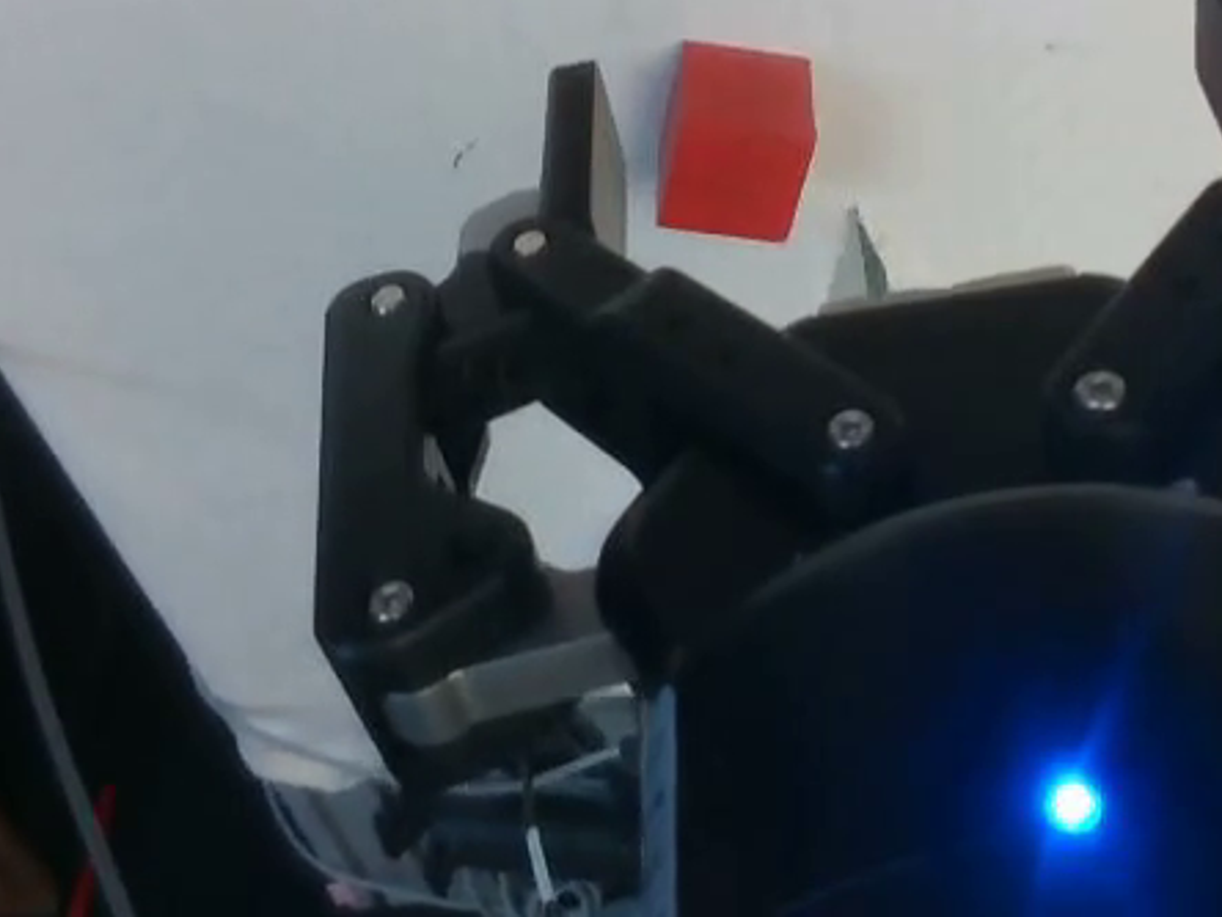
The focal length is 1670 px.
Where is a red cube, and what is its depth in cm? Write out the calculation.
Position in the image: (736, 141)
Edge pixels: (720, 234), (743, 48)
Size in pixels = sqrt((743 - 720)**2 + (234 - 48)**2) = 187 px
True size ~ 6.8 cm
Depth = focal length * true size / size in pixels = 1670 * 6.8 / 187 = 60.7 cm
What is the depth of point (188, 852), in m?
1.120
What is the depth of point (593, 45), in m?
0.613
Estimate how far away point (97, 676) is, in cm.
91.4
